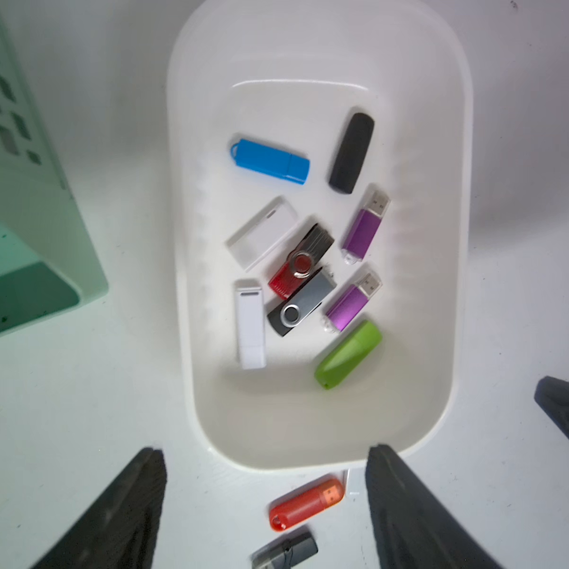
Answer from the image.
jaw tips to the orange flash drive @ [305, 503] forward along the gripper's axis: 3.6 inches
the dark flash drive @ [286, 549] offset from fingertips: right by 0.5 inches; down by 8.3 inches; forward by 3.0 inches
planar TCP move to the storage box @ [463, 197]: right by 4.4 inches; up by 1.8 inches
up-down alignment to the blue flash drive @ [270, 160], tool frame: up by 2.3 inches
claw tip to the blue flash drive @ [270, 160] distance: 6.9 inches
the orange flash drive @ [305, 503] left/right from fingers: right by 1.1 inches
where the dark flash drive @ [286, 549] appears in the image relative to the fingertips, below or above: below
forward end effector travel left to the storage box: 4.8 inches
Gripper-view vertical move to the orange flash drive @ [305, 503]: down
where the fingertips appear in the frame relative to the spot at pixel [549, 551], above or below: above
